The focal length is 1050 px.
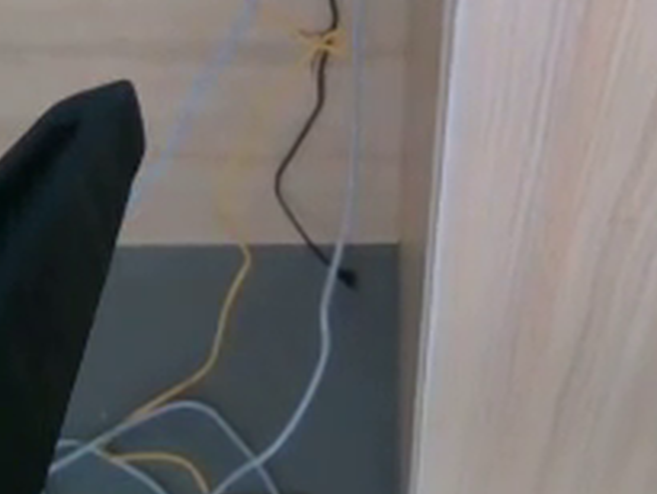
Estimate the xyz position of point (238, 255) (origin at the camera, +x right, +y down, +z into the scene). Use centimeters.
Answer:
(-9.6, 1.3, 130.2)

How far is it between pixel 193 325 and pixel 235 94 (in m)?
0.28

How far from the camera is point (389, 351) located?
1.22 metres

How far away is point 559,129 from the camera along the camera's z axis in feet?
1.60

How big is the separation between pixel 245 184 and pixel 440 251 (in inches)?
27.50

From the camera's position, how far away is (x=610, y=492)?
2.514 feet

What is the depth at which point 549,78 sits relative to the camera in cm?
46.1

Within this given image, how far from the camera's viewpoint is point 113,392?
122.0cm

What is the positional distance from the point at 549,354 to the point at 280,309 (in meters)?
0.65

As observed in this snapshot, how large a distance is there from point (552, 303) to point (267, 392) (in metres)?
0.65

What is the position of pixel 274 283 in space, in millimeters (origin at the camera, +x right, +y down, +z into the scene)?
(-54, 46, 1278)

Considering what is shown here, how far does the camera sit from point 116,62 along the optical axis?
111.8cm

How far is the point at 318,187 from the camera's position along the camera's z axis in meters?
1.23

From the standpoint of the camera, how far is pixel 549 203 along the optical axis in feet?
1.73

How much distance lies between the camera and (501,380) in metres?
0.66

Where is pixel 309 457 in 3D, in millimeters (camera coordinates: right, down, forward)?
(-12, 220, 1163)

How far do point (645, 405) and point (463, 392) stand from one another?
0.379ft
